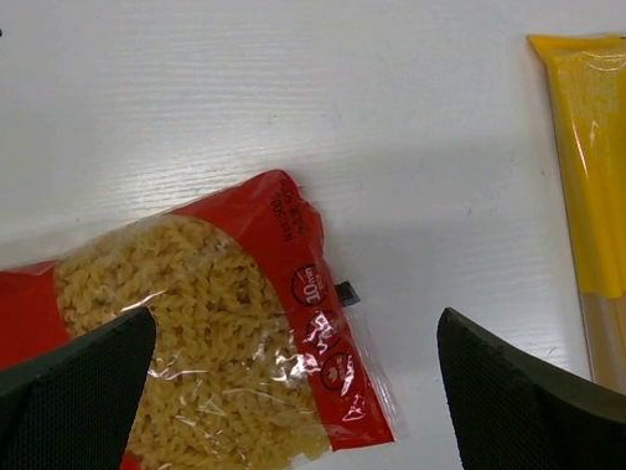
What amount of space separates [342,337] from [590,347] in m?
0.16

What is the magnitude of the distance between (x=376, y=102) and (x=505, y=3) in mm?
93

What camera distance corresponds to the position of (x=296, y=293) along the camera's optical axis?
0.823ft

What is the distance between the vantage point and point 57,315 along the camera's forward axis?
0.768 ft

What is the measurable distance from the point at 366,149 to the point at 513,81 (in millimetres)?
95

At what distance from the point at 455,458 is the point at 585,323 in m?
0.12

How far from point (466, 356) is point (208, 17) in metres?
0.24

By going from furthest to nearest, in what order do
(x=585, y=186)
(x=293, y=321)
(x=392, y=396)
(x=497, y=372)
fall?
(x=392, y=396)
(x=585, y=186)
(x=293, y=321)
(x=497, y=372)

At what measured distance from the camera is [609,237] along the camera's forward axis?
27.4 centimetres

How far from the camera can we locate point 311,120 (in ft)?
0.92

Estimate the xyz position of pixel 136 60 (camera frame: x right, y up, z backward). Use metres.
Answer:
(-0.097, 0.096, -0.273)

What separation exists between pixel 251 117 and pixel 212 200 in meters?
0.06

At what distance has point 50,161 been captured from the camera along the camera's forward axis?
27.4 cm

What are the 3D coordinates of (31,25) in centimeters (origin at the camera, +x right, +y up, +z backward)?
(-15.3, 11.4, -26.8)

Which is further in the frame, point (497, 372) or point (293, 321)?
point (293, 321)

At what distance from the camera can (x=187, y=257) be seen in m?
0.24

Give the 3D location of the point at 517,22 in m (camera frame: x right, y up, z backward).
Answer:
(0.118, 0.122, -0.285)

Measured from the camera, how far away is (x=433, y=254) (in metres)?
0.29

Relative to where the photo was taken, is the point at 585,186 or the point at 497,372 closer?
the point at 497,372

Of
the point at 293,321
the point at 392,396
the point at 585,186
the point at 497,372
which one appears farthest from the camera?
the point at 392,396

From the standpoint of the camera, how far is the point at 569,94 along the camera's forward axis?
270 mm

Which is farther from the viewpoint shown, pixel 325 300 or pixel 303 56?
pixel 303 56

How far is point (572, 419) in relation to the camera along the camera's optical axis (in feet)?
0.22
